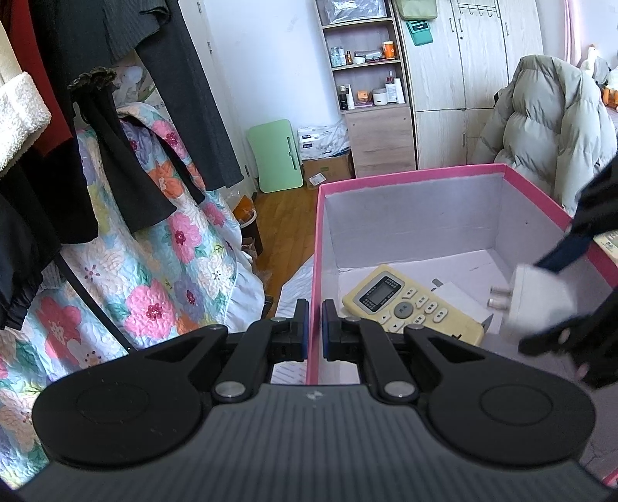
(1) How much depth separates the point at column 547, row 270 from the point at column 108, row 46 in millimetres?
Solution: Approx. 328mm.
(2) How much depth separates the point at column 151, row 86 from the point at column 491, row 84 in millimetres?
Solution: Approx. 745mm.
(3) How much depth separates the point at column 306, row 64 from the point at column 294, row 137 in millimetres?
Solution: Approx. 346mm.
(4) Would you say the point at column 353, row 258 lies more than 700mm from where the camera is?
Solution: No.
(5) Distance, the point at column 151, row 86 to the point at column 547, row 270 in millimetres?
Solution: Approx. 1021mm.
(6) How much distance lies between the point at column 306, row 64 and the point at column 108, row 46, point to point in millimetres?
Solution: Approx. 1646mm.
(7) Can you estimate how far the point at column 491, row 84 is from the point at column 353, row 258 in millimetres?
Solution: Approx. 1961mm.
